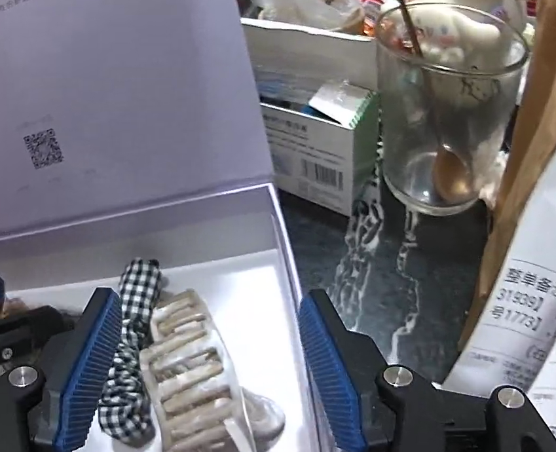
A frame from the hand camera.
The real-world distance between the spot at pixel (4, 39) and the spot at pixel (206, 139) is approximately 0.116 m.
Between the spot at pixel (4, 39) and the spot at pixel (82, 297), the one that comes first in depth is the spot at pixel (4, 39).
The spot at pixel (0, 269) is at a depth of 0.219 m.
